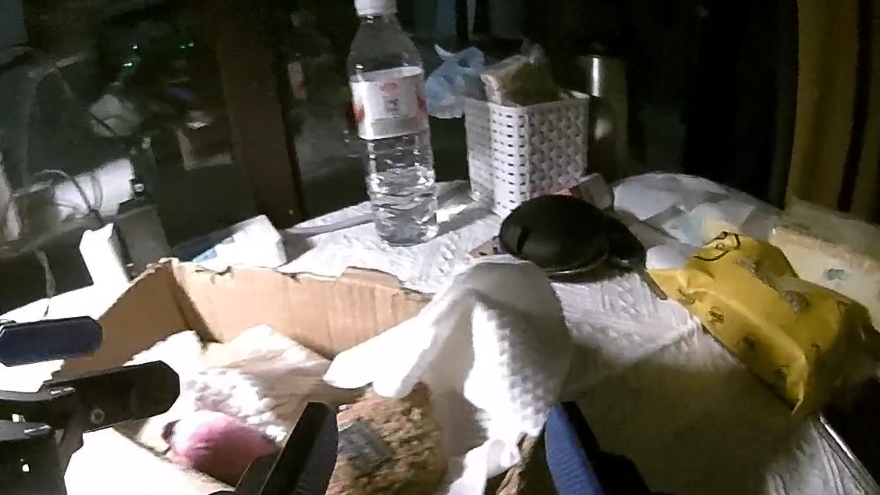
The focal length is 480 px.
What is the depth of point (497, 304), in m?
0.178
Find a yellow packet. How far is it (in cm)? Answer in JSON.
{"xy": [800, 336], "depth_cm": 21.9}
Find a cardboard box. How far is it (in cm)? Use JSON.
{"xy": [328, 315], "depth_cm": 26.8}
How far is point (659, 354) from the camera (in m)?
0.286
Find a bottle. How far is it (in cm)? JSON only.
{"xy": [385, 61], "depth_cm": 35.3}
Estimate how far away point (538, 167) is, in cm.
43.5
